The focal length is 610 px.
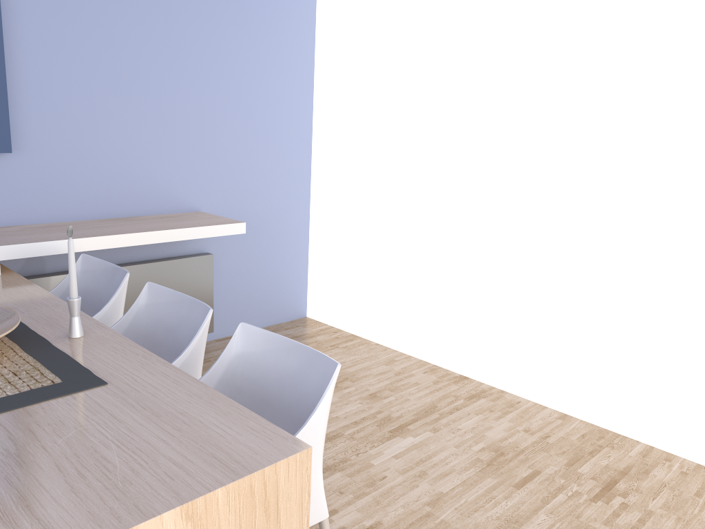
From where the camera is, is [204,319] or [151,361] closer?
[151,361]

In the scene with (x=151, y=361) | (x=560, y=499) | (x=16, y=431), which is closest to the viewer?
(x=16, y=431)

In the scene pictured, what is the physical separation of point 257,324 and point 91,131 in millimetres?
1658

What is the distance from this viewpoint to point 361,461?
2599mm

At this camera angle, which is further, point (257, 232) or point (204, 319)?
point (257, 232)

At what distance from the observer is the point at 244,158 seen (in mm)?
3846

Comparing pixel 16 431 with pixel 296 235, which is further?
pixel 296 235

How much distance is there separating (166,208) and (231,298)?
2.52ft

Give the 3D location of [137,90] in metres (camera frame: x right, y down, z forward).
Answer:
(-1.15, -0.93, 3.28)

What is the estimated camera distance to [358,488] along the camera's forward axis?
2.41 metres

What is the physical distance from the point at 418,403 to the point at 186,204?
177cm

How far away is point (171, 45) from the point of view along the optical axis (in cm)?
337

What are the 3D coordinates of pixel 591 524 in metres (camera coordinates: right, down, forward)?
(0.88, 0.96, 2.25)

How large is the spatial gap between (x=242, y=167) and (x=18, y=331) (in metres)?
2.15

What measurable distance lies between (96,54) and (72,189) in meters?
0.70

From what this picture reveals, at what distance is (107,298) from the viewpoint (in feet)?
8.53

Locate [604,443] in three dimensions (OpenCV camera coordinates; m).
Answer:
(1.18, 0.84, 2.86)

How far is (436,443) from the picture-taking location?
9.11ft

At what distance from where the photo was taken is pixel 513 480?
8.26 ft

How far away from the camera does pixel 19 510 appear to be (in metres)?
1.06

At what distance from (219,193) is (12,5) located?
1.44 metres

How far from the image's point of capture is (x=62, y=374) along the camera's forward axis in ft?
5.27

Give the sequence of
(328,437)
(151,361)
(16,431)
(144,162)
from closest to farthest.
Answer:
(16,431), (151,361), (328,437), (144,162)
